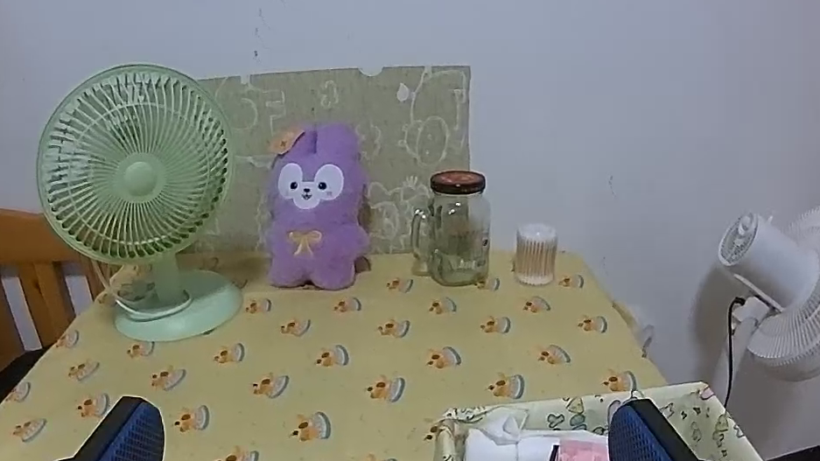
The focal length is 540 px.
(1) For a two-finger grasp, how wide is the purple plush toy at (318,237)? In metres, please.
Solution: 0.123 metres
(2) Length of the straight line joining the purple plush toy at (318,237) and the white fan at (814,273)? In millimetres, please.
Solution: 741 millimetres
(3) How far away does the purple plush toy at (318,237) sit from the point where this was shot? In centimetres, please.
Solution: 70.2 centimetres
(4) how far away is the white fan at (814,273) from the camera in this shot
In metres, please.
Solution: 0.624 metres
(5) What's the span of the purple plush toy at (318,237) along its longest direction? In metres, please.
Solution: 0.225 metres
